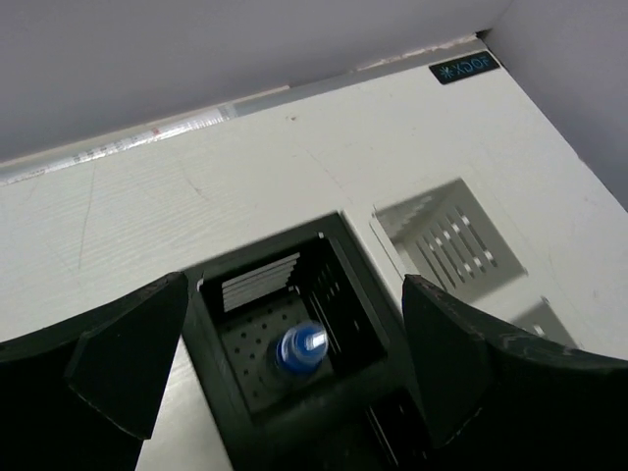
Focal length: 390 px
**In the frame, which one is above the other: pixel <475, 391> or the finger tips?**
The finger tips appear above pixel <475, 391> in the frame.

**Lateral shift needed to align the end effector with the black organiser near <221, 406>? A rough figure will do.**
About 3cm left, I think.

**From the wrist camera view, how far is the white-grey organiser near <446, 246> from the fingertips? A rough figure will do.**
About 19cm.

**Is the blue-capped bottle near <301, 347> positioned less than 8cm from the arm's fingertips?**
yep

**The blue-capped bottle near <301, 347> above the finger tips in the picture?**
Nope.

